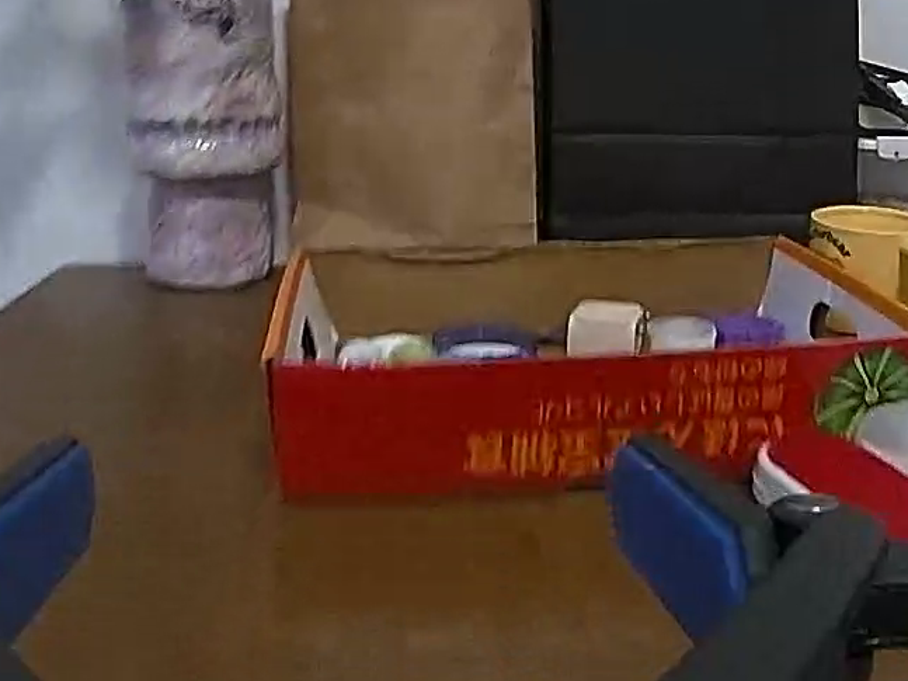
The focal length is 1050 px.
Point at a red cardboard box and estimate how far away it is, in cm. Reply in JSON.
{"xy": [449, 426], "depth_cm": 46.0}
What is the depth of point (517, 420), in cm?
45.9
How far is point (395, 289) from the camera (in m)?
0.683
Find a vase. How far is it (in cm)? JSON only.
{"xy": [201, 52], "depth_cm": 80.7}
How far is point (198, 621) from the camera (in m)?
0.371
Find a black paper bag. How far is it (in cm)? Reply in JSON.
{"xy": [699, 14], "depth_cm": 77.7}
